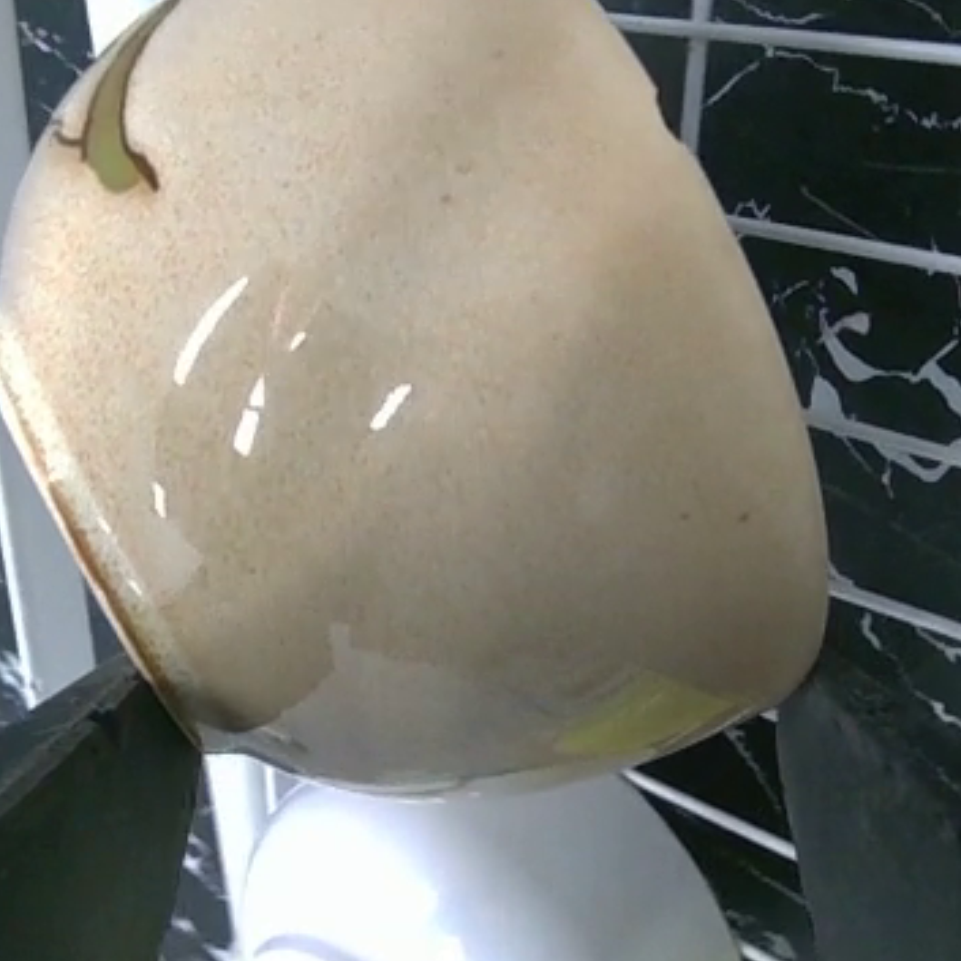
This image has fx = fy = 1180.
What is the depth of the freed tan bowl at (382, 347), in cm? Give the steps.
Real size ≈ 6.9 cm
Edge pixels: (73, 544), (716, 206)
Size in the image = √((716 - 73)² + (544 - 206)²) = 726 px
Distance from the camera = focal length · real size / size in the image = 1180 · 6.9 / 726 = 11.2 cm
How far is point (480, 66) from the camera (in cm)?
10.1
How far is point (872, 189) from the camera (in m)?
0.203
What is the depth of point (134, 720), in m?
0.116
